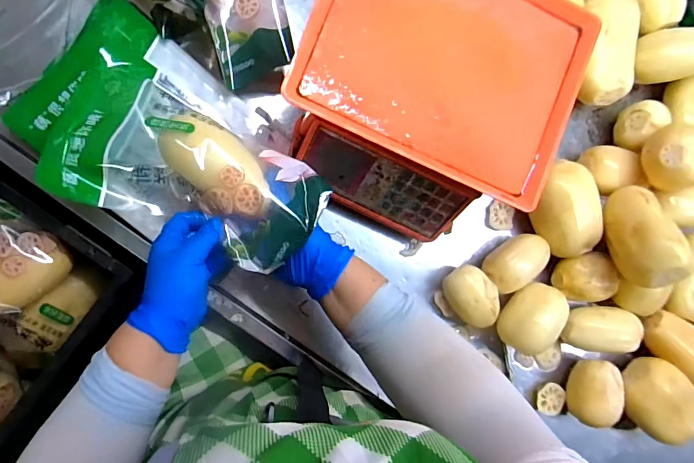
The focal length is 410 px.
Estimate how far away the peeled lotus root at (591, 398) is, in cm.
57.6
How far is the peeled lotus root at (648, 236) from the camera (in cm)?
50.8
